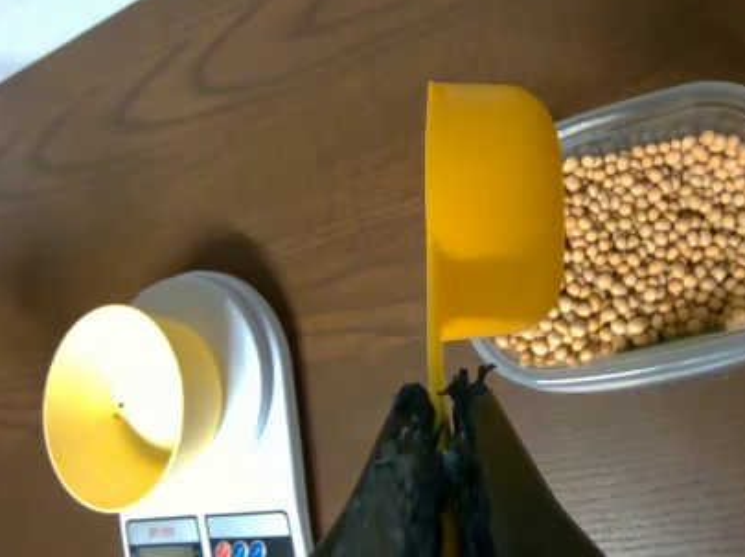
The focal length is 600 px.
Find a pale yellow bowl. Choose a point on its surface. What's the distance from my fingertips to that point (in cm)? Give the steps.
Where the fingertips would meet: pixel (427, 442), depth ≈ 9.5 cm
Pale yellow bowl: pixel (122, 342), depth ≈ 38.5 cm
Forward = object depth - fingertip depth = 38.5 - 9.5 = 29.0 cm
Right of the fingertips ≈ -19.8 cm
Down from the fingertips ≈ 4.3 cm
Straight-line distance = √(forward² + right² + down²) = √(29.0² + (-19.8)² + 4.3²) = 35.4 cm
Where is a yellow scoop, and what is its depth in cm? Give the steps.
Position in the image: (493, 151)
Opposite edges: (427, 237), (562, 235)
Span in the image = √((562 - 427)² + (237 - 235)²) = 135 px
Actual span ≈ 2.6 cm
Distance = focal length × actual span / span in the image = 600 × 2.6 / 135 = 11.6 cm
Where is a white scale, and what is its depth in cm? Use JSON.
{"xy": [227, 510], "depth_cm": 38.2}
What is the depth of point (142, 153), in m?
0.49
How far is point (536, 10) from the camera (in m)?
0.37
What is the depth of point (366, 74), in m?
0.41
